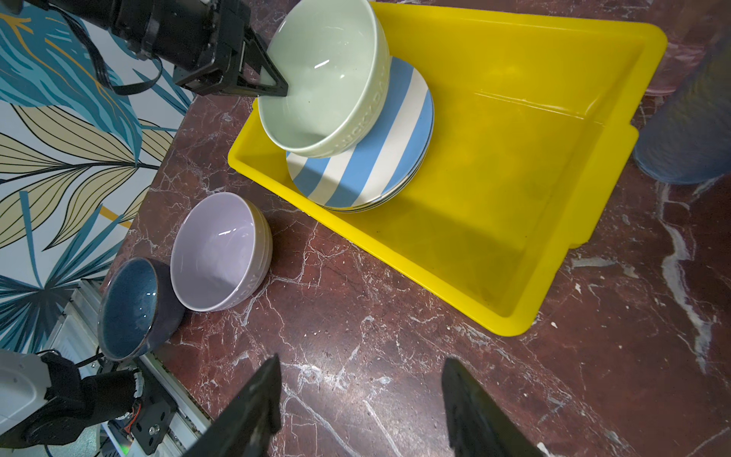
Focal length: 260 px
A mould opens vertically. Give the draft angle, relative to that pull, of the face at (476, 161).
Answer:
89 degrees.
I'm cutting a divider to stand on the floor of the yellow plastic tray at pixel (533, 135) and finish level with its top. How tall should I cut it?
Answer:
3.7 in.
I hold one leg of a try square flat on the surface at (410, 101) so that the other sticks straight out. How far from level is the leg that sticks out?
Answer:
80 degrees.
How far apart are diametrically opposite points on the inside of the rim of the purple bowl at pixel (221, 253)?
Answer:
5.7 in.
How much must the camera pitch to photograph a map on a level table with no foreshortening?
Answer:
25 degrees.
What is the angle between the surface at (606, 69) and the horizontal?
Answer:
90 degrees.
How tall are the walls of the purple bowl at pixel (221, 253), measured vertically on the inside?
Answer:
2.6 in.
